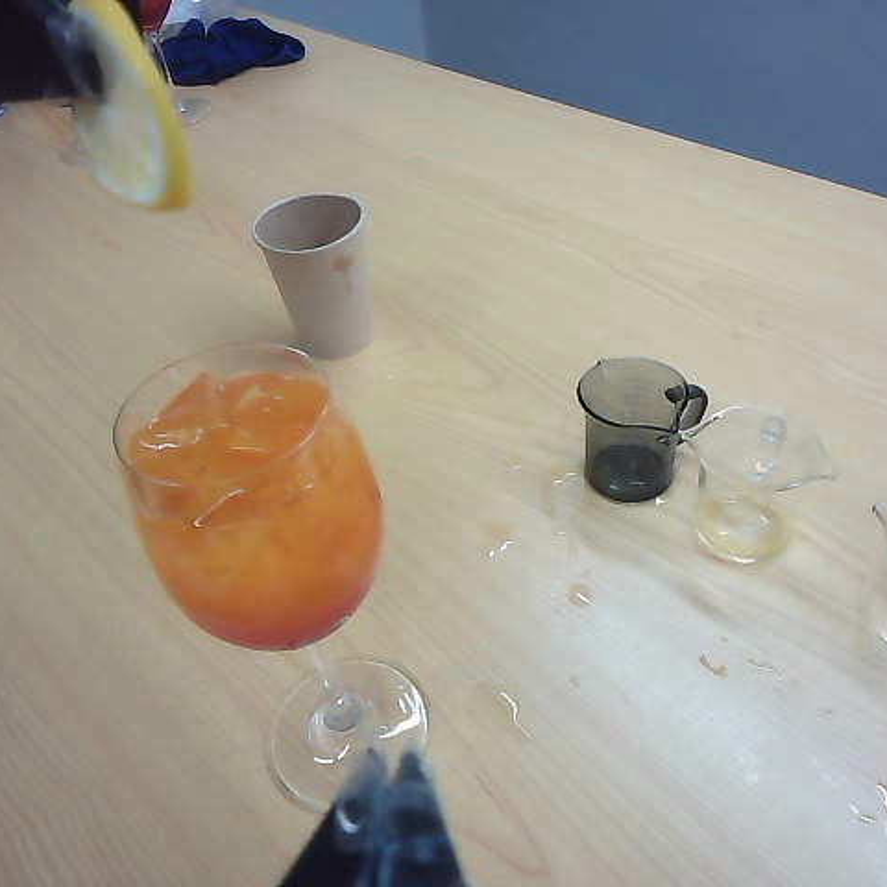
<question>My hand camera: how far up or down to the yellow round seen at (x=130, y=117) from my aim? (Unit: millimeters) Answer in JSON. Count down as positive.</question>
<answer>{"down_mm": -41}</answer>
<question>how far left-right is the yellow round seen at (x=130, y=117) relative to the hand
(Unit: millimeters) Answer in JSON. Use signs: + is left.</question>
<answer>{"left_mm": 78}</answer>
<question>In the approach direction, what's the distance between the fingertips and the yellow round seen at (x=130, y=117)? (Unit: millimeters) Answer in JSON.</question>
<answer>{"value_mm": 155}</answer>
